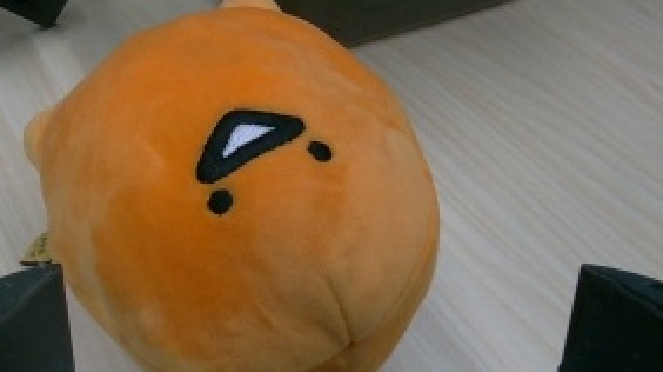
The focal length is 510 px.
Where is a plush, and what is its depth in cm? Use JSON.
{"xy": [226, 154], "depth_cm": 12.3}
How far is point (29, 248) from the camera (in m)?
0.226
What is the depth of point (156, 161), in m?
0.127
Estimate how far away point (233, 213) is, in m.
0.119
